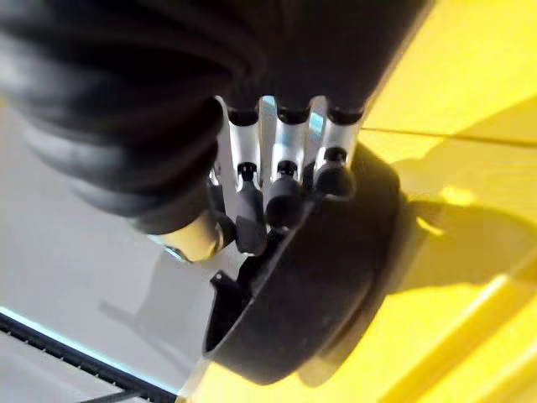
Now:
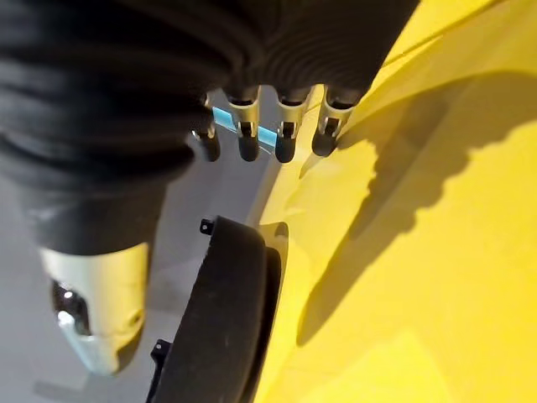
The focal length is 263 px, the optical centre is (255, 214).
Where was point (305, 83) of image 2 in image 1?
on the gripper
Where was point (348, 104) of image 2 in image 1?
on the gripper
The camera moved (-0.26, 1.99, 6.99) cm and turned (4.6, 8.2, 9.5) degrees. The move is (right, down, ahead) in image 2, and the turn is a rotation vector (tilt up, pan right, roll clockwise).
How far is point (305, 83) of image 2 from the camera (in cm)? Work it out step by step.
Same point in image 1: it moves with the camera, so can't triangulate
Depth ≈ 8.4 cm
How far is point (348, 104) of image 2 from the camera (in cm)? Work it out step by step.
Same point in image 1: it moves with the camera, so can't triangulate
Depth ≈ 10.3 cm
